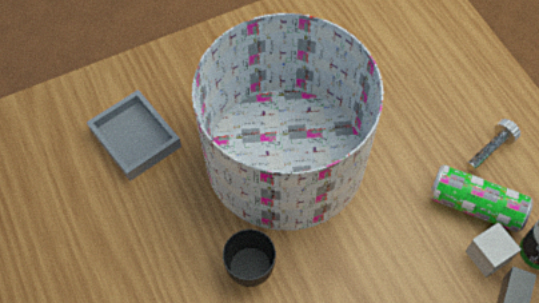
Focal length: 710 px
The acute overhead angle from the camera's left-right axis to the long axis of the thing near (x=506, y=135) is 43 degrees.
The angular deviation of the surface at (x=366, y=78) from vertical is 0 degrees.
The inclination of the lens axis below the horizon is 62 degrees.
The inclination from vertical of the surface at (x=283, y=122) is 90 degrees.
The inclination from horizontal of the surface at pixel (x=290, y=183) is 90 degrees.
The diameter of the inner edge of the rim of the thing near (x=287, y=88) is 9.4 inches.
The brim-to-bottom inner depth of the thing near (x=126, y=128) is 0.8 inches.
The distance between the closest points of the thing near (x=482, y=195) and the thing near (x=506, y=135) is 0.7 inches.
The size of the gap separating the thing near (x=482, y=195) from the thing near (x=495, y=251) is 0.4 inches.
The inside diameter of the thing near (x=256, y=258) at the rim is 2.7 inches.
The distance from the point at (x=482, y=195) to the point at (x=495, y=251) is 3.1 inches.
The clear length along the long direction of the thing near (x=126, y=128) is 3.8 inches.
